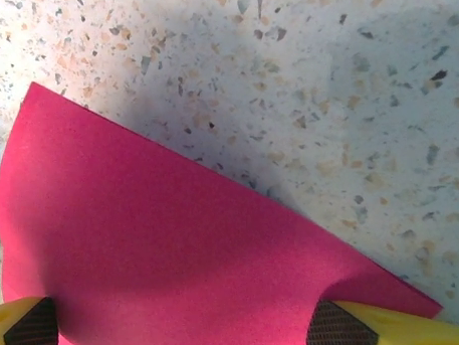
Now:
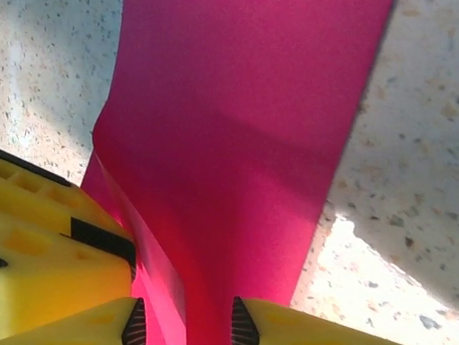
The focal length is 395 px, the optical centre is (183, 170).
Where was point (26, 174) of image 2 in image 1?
moved
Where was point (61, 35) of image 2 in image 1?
out of view
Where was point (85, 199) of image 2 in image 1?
moved
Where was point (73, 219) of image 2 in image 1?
moved
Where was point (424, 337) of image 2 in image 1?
out of view
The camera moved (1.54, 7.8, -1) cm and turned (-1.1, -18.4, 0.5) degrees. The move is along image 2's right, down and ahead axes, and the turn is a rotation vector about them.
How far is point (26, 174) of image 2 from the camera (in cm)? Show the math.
Match in image 1: it moved, so can't triangulate
Depth ≈ 13.1 cm
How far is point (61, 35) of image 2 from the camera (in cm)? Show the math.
Match in image 1: out of view, so can't triangulate
Depth ≈ 18.3 cm
